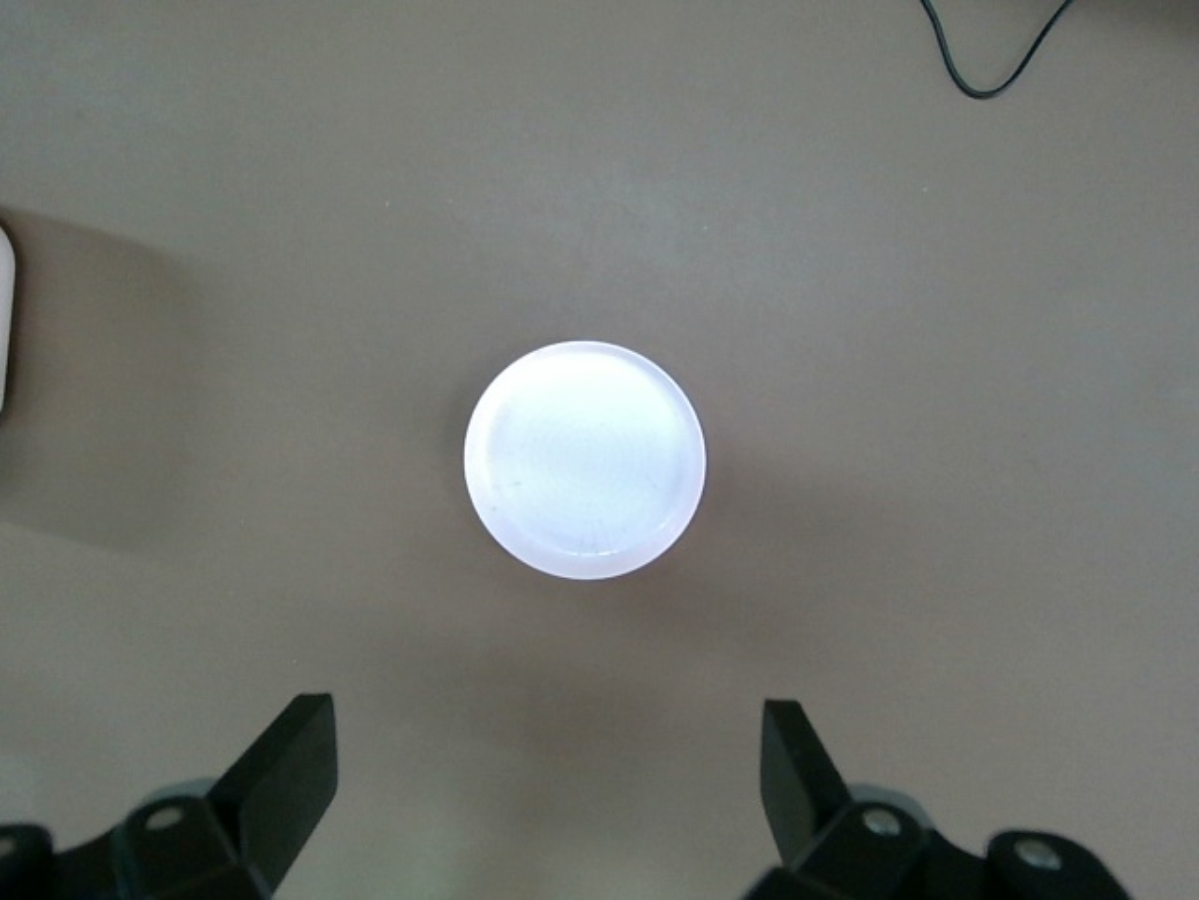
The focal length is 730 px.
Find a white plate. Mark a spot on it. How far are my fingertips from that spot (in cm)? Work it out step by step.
Where the fingertips would meet: pixel (556, 717), depth ≈ 16.4 cm
White plate: pixel (583, 460), depth ≈ 56.4 cm
Forward = object depth - fingertip depth = 56.4 - 16.4 = 40.0 cm
Right of the fingertips ≈ -0.5 cm
Down from the fingertips ≈ -5.4 cm
Straight-line distance = √(forward² + right² + down²) = √(40.0² + (-0.5)² + (-5.4)²) = 40.4 cm
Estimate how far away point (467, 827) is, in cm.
63.1
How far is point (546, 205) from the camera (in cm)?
54.3
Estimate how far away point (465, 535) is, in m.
0.59
